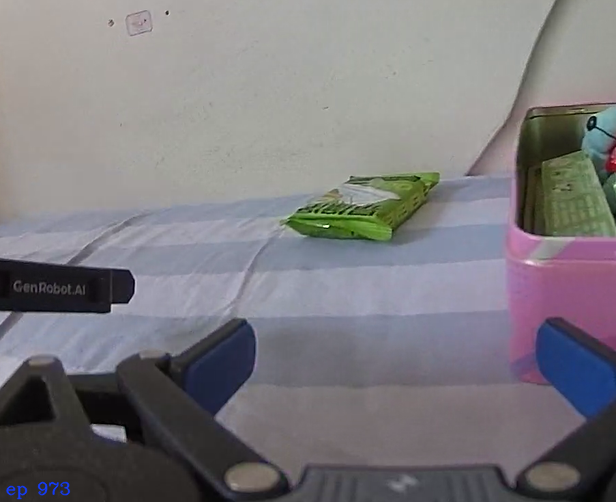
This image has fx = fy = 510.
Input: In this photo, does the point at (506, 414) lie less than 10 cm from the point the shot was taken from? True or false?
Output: False
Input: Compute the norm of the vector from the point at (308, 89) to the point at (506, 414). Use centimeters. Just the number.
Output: 38.5
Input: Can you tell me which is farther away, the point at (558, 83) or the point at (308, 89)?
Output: point at (308, 89)
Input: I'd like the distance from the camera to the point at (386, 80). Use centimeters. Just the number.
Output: 46.6
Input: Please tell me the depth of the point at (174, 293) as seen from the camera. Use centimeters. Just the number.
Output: 36.4
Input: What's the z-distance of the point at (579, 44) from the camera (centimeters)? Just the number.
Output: 40.0
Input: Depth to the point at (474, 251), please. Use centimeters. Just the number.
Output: 33.2
